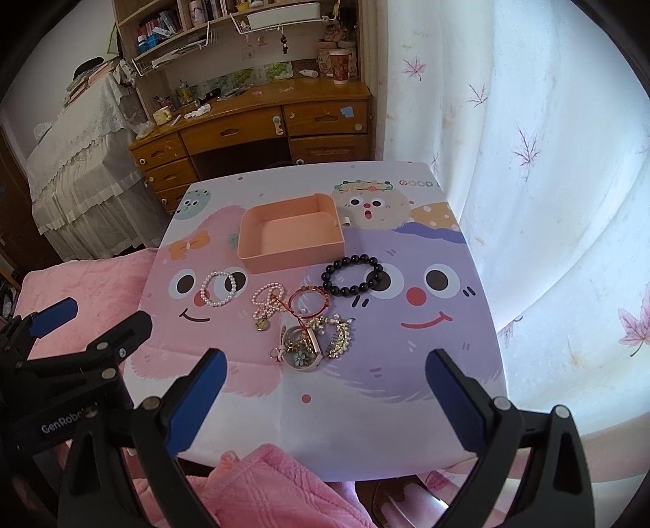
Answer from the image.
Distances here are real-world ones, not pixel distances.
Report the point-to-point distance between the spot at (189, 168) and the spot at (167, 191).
~233 mm
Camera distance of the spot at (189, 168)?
~1011 mm
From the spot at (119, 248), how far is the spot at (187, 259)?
~1465 mm
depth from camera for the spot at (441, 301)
~369 mm
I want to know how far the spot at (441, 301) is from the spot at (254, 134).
~974 mm
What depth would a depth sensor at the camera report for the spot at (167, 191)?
~1112 mm
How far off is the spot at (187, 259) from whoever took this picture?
~461 mm
